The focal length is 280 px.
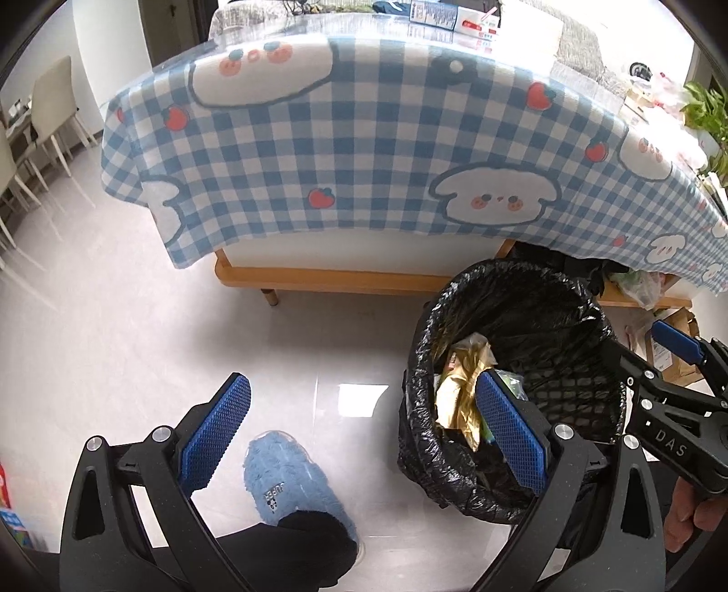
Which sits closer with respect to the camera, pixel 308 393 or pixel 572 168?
pixel 572 168

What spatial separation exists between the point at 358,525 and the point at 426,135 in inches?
21.14

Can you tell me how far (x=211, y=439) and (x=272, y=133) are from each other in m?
0.19

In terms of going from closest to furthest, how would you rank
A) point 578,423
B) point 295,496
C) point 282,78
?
1. point 282,78
2. point 578,423
3. point 295,496

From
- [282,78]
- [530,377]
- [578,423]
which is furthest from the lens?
[530,377]

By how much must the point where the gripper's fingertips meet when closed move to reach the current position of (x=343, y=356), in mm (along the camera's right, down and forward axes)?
(-33, 70, 372)

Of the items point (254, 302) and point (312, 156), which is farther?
point (254, 302)

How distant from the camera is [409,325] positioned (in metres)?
0.54

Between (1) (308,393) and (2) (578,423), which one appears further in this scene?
(1) (308,393)

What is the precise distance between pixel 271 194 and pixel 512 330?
35.2 centimetres

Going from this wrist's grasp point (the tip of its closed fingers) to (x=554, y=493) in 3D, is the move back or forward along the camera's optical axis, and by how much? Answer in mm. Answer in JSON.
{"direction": "back", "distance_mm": 89}

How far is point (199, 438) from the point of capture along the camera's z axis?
6.7cm

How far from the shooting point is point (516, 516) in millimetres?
155

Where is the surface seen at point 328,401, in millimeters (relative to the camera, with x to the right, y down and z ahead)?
(-58, 177, 462)

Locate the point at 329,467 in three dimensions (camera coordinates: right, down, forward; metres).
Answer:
(-0.055, 0.283, 0.407)

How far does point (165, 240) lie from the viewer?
0.719 ft

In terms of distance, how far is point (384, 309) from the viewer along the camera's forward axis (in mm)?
551

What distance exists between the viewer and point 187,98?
131mm

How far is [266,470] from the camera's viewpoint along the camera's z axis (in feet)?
1.17

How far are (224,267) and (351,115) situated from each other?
1.010 feet

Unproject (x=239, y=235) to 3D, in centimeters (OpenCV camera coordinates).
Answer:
(-12.6, -6.5, 26.5)

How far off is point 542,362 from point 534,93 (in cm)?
35.6

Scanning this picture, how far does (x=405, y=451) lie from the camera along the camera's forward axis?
0.794 ft

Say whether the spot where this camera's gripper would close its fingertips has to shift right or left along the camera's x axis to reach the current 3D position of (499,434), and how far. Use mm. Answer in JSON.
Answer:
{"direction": "right", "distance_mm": 50}

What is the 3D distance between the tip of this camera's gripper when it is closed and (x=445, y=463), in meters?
0.13

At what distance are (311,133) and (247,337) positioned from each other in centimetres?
43.0

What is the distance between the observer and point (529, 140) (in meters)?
0.16
